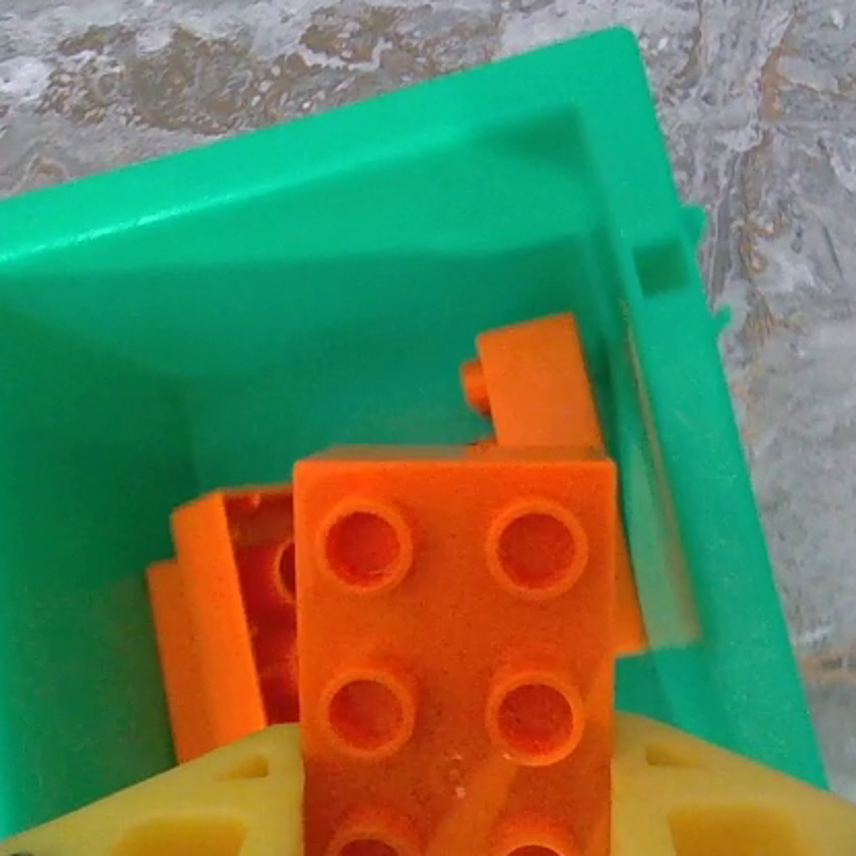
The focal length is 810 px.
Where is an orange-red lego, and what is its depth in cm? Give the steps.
Position in the image: (450, 669)
Edges: (300, 707), (612, 703)
Apparent span = √((612 − 300)² + (707 − 703)²) = 312 px
Physical span ≈ 2.9 cm
Distance = focal length × physical span / apparent span = 810 × 2.9 / 312 = 7.5 cm
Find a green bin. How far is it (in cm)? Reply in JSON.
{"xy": [91, 337], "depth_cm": 15.2}
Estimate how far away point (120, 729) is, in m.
0.142
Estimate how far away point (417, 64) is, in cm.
19.7
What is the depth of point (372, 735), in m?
0.075
